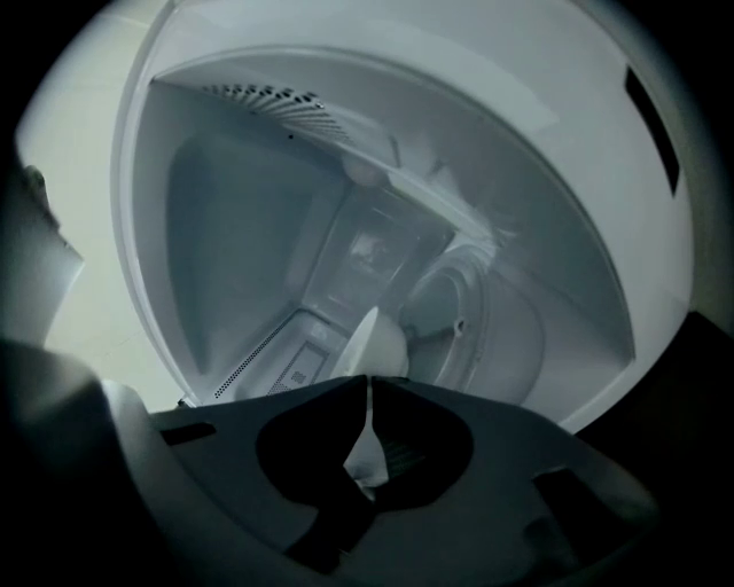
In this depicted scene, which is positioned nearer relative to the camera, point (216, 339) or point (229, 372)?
point (216, 339)

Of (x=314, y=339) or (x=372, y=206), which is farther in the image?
(x=314, y=339)

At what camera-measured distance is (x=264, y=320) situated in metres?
0.238

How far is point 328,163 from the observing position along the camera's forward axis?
0.152m

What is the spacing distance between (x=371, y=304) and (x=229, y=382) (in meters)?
0.274

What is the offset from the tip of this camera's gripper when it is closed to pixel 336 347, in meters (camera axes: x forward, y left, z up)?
(0.243, 0.061, -0.069)

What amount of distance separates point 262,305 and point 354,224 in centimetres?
19.5

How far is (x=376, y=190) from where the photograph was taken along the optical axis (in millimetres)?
246

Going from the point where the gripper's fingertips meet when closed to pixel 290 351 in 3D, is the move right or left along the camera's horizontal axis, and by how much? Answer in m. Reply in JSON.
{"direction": "left", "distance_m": 0.136}

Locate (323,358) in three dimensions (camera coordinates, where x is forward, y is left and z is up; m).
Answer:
(0.324, 0.089, -0.136)

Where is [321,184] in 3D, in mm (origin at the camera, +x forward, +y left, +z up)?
(170, 52, 117)

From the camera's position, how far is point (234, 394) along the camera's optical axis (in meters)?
0.171

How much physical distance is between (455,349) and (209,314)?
19.1cm

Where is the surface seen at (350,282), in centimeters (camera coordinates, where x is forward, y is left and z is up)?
(33.9, 3.6, 1.5)

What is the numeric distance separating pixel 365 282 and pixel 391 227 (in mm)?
115

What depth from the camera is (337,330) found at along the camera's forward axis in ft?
1.200

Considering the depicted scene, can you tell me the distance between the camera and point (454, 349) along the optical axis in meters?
0.106

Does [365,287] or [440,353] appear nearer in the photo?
[440,353]

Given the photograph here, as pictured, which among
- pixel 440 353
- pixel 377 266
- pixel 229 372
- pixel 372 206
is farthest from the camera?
pixel 377 266

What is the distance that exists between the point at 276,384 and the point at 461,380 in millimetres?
266

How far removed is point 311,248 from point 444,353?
0.239 metres

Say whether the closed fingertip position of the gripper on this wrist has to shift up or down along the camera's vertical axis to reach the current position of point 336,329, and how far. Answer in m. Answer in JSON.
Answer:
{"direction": "down", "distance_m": 0.033}

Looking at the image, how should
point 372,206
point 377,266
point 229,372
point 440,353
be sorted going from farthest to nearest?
point 377,266, point 372,206, point 229,372, point 440,353

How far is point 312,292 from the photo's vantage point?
356 millimetres

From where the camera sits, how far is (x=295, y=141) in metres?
0.093

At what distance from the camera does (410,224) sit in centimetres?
27.3

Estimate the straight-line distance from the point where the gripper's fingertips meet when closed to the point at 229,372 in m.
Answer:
0.204
